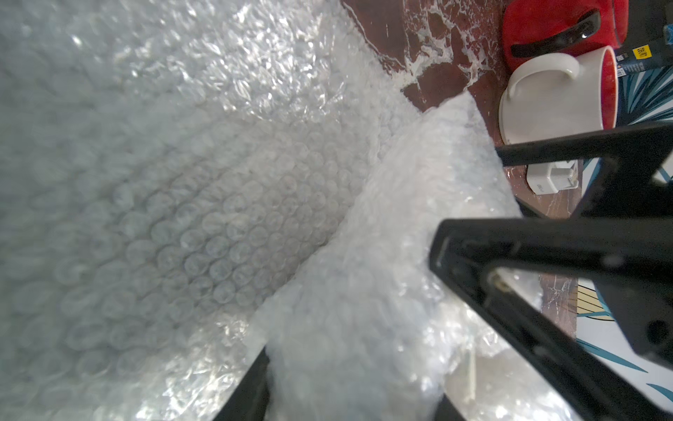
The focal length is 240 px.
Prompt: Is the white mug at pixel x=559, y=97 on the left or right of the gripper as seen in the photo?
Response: right

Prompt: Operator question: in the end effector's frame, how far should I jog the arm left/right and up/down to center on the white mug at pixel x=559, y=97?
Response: right by 22 cm, then up by 8 cm

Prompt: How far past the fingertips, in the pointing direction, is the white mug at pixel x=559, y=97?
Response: about 19 cm

